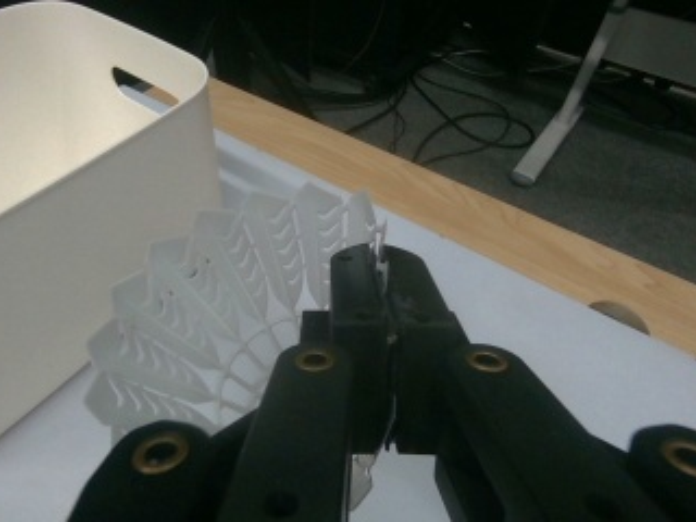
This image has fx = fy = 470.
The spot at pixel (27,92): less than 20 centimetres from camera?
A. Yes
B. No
B.
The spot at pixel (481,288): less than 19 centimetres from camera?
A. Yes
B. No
B.
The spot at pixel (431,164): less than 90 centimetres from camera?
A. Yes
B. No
B.
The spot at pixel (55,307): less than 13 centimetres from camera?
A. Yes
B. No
B.
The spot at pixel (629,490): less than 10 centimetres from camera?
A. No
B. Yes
B.
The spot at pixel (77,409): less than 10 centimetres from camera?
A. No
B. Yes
A.
